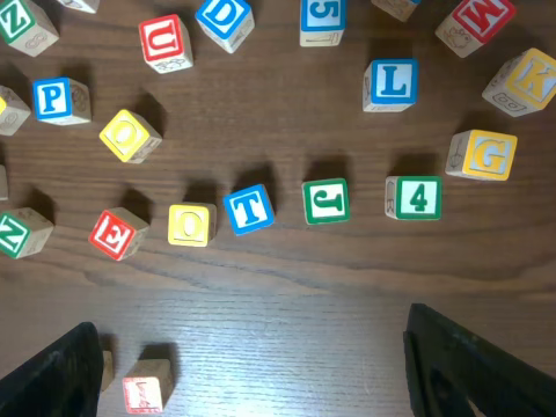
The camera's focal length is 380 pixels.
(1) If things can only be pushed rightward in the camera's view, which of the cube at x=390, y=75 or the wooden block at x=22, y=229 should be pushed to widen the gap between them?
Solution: the cube
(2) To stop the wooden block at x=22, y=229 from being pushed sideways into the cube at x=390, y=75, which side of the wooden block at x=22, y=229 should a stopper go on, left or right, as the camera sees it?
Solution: right
